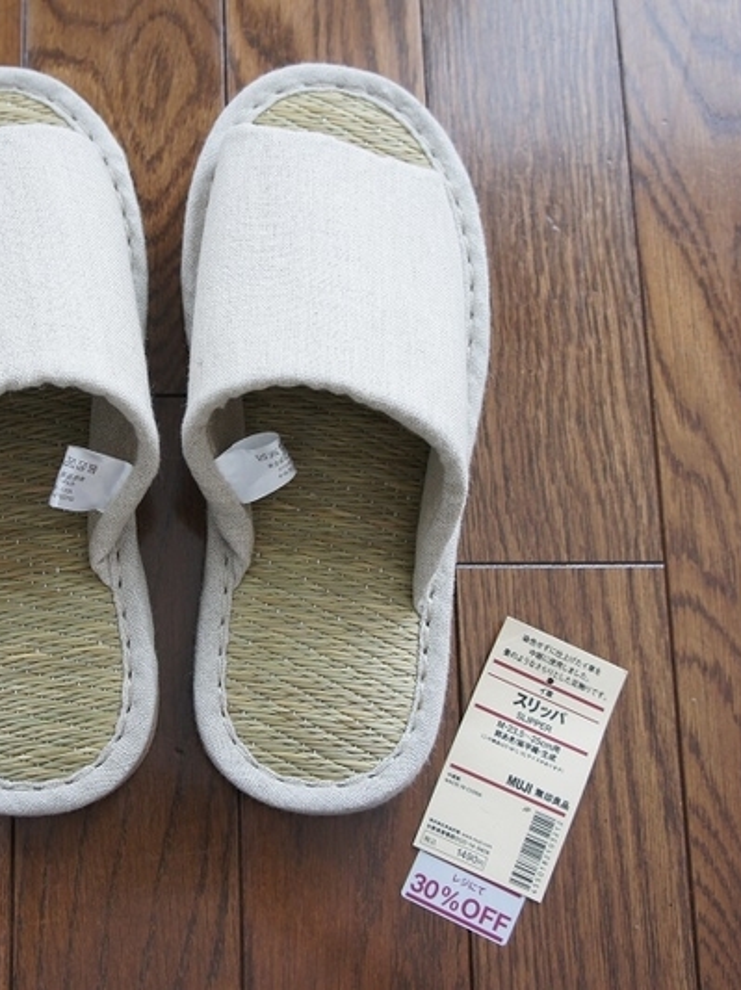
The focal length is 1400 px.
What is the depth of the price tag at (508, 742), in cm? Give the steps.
Opposite edges: (568, 642), (476, 875)
Real size ≈ 8.5 cm
Apparent size = √((568 - 476)² + (875 - 642)²) = 251 px
Distance = focal length × real size / apparent size = 1400 × 8.5 / 251 = 47.4 cm
